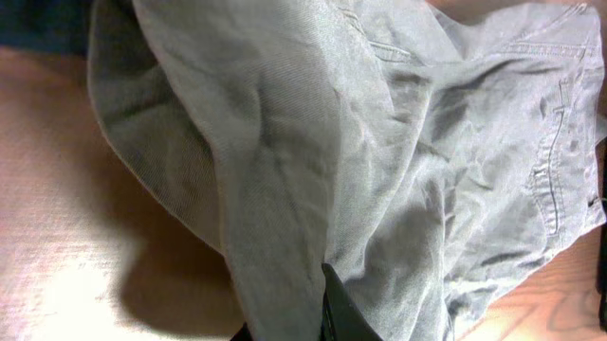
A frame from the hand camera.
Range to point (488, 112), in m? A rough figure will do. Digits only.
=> 0.30
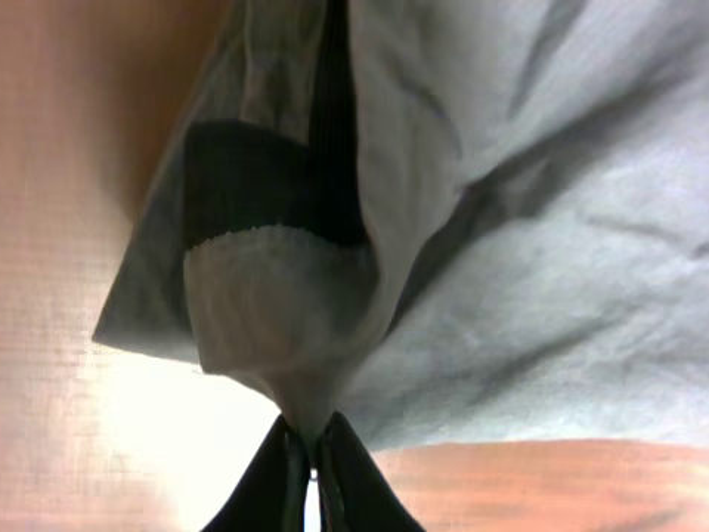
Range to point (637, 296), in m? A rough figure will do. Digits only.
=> 0.18
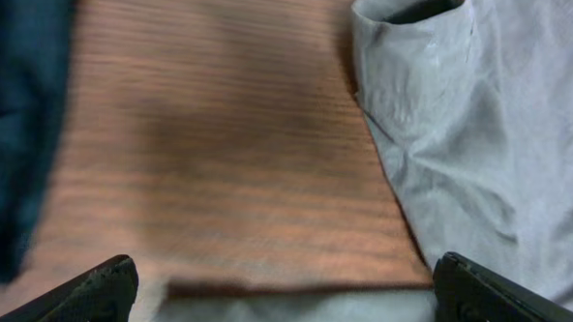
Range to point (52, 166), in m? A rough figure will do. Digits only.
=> 0.17
